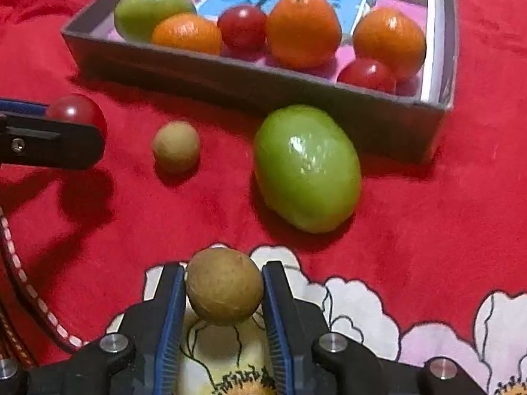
Which of the small tan fruit seen at (177, 141) or the brown round fruit seen at (224, 282) has the larger y coordinate if y increases downward in the image?
Answer:
the brown round fruit
Project the centers of the red fruit seen at (367, 73) and the brown round fruit seen at (224, 282) onto the image's horizontal axis. Which end of the resulting interval, right or left, comes from the red fruit seen at (367, 73)?
Answer:
right
If a sonar at the camera pinged, whose echo would come back last, the brown round fruit seen at (224, 282) or the small tan fruit seen at (177, 141)?
Answer:
the small tan fruit
To move the view from the red fruit seen at (367, 73) over to the small tan fruit seen at (177, 141), should the camera pan left or right?
Answer:
left
Switching sharp focus from the red fruit seen at (367, 73) to the brown round fruit seen at (224, 282), should the focus distance move farther or nearer?
Answer:
nearer
Would a small pan to the right move the small tan fruit seen at (177, 141) closer to the edge of the picture?
Answer:
yes
